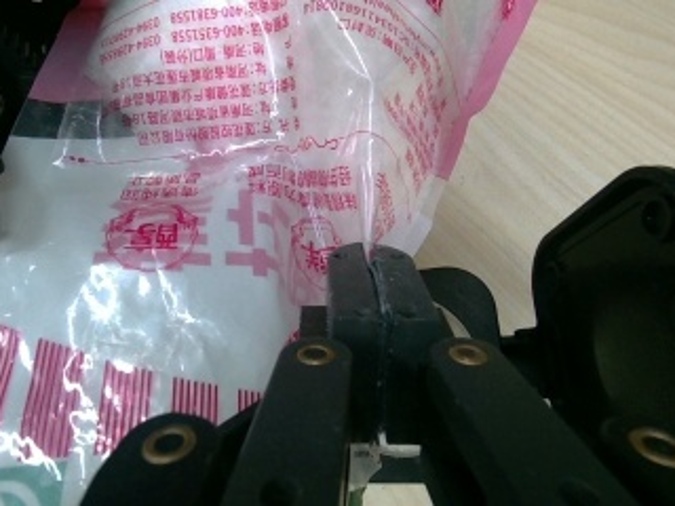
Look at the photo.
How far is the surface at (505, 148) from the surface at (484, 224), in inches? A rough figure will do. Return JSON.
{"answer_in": 2}
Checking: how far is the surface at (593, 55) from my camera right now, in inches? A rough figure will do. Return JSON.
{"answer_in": 10}
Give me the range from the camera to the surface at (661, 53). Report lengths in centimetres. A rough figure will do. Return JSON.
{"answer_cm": 26}
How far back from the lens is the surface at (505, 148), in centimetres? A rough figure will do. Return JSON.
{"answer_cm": 26}
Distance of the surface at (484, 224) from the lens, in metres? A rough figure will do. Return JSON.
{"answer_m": 0.25}
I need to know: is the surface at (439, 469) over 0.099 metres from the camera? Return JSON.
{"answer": false}
